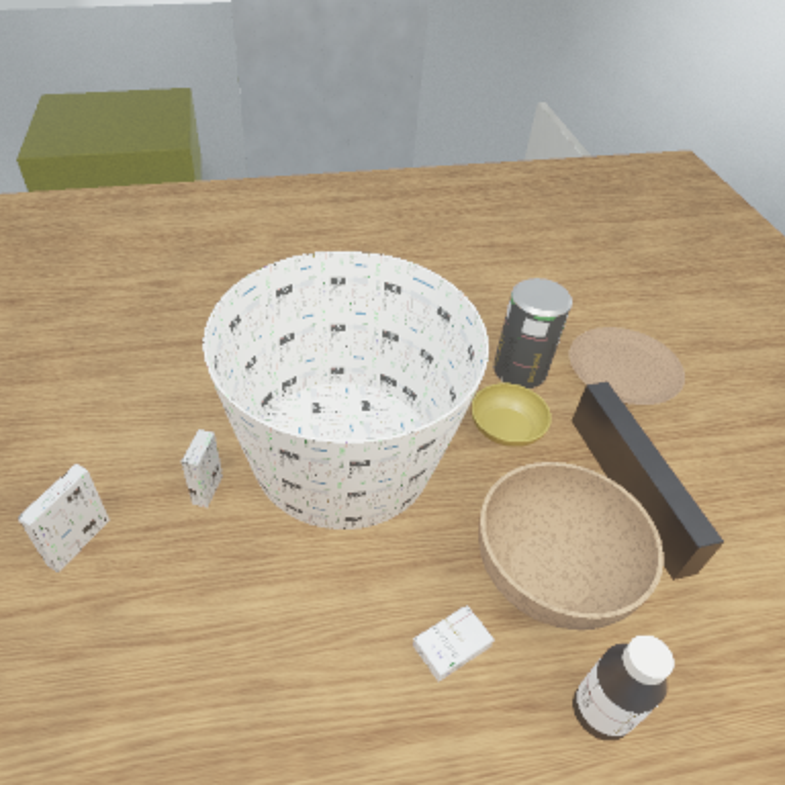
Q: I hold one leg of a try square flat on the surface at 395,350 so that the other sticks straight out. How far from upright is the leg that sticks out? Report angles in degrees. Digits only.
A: 80
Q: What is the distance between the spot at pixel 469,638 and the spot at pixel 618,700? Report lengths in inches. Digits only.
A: 5.1
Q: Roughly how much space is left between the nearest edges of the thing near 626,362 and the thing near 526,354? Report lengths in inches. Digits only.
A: 1.1
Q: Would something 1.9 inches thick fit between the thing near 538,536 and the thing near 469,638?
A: No.
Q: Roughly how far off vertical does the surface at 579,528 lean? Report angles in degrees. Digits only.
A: 47
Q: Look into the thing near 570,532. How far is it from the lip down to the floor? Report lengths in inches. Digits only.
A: 2.7
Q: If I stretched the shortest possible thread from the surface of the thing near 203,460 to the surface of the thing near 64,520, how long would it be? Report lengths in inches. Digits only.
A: 3.3
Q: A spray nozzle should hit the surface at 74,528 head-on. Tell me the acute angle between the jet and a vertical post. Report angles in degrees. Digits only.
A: 90
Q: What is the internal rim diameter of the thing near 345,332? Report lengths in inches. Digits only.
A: 10.0
